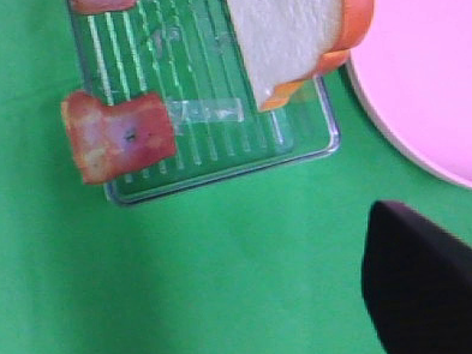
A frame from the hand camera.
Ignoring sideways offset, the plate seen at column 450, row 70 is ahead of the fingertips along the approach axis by 11.0 in.
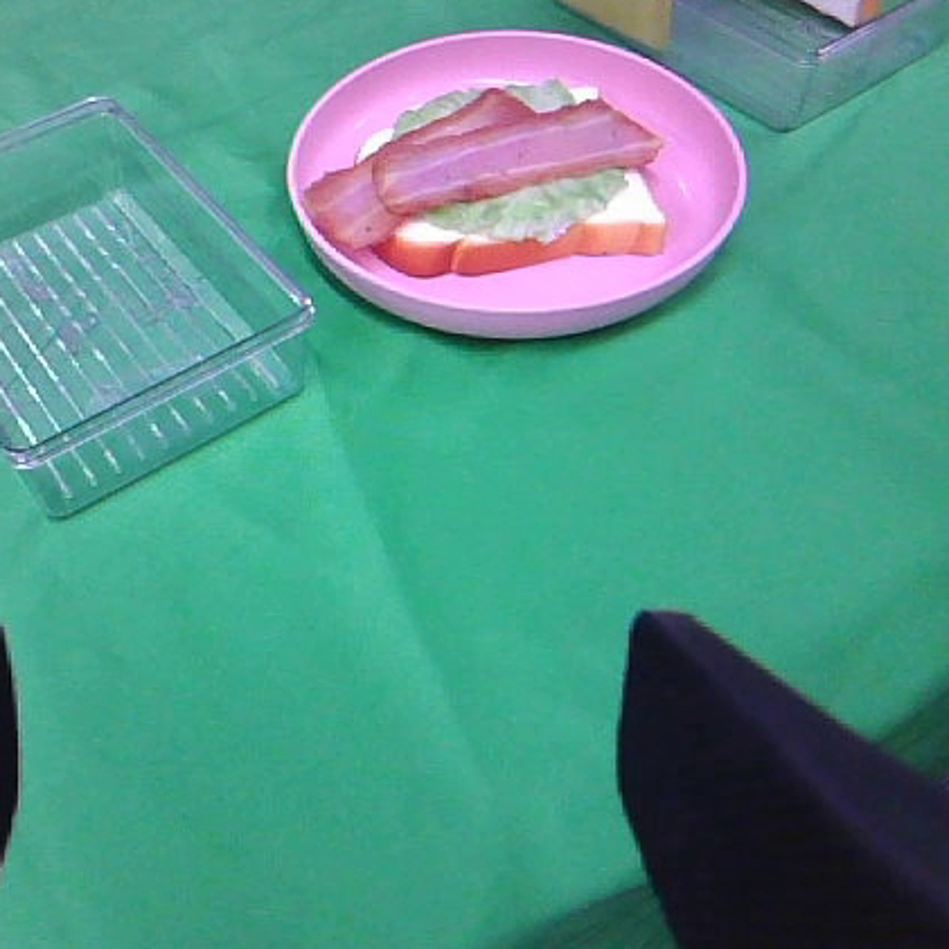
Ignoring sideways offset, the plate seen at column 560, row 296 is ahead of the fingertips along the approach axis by 15.0 in.
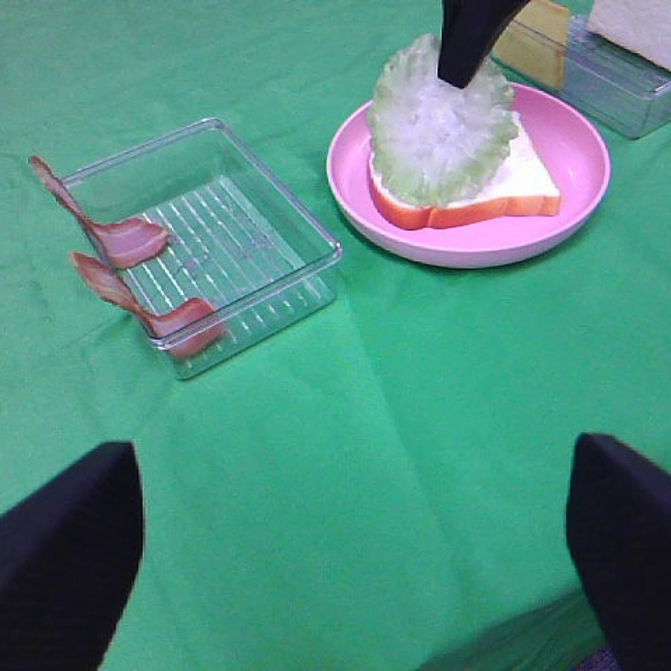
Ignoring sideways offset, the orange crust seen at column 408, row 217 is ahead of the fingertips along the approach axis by 15.6 in.
